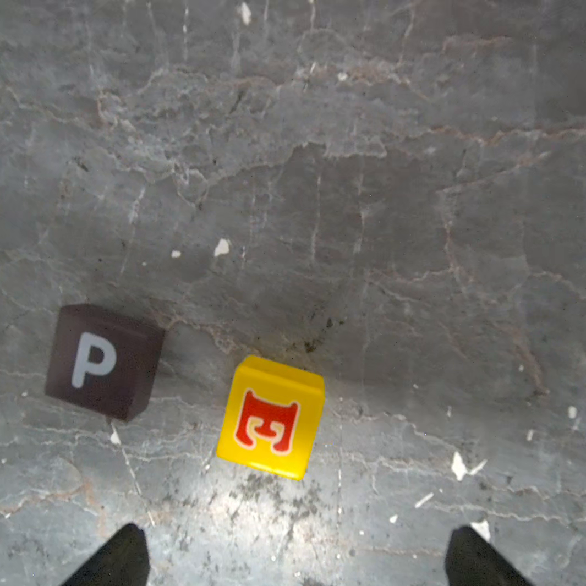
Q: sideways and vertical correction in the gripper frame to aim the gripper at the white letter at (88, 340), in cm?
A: It's 7.0 cm left and 3.2 cm up in the gripper's frame.
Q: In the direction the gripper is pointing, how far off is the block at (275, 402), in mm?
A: 30 mm or so.
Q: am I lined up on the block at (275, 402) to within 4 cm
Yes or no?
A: Yes.
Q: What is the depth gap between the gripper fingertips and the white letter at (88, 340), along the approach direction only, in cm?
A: Still 4.2 cm.
